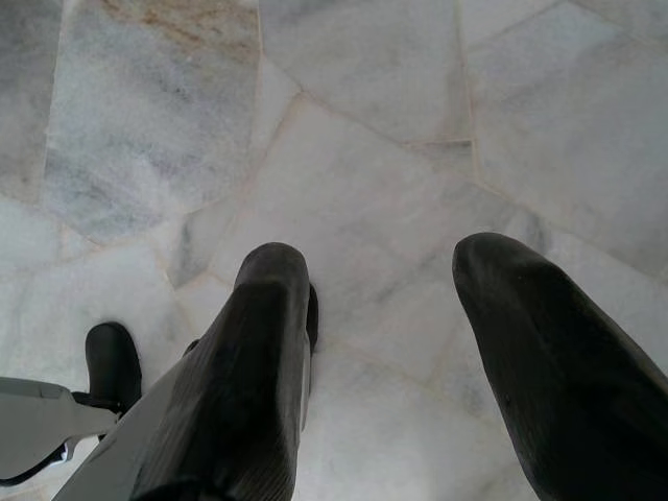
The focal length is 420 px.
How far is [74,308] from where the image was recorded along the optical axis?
0.630 meters

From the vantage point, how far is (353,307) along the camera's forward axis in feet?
2.064

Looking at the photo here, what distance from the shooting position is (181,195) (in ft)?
2.076

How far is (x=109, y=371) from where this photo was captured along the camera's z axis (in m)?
0.592

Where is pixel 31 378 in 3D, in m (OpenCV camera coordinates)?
(-0.452, 0.193, 0.628)

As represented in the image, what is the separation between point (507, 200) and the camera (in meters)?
0.637

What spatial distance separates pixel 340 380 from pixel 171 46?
569 millimetres

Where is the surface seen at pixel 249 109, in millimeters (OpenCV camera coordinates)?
(-126, -213, 635)

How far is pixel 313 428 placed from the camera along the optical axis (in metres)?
0.624

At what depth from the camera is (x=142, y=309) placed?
62.8 centimetres

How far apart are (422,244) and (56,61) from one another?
624mm

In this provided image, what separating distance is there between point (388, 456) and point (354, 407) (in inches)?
3.50

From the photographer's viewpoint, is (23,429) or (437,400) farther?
(437,400)

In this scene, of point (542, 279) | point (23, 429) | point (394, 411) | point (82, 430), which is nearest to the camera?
point (542, 279)

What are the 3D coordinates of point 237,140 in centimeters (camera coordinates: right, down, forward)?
(-14.5, -16.5, 63.5)

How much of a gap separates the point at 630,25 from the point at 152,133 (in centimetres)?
76.4

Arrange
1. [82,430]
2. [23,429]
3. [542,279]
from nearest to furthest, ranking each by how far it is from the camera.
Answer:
[542,279]
[23,429]
[82,430]

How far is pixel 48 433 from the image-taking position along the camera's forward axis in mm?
415

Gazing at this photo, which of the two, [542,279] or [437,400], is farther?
[437,400]

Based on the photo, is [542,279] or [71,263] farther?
[71,263]

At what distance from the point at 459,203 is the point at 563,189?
162mm

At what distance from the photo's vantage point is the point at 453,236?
0.634 meters

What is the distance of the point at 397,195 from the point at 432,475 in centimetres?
42.0
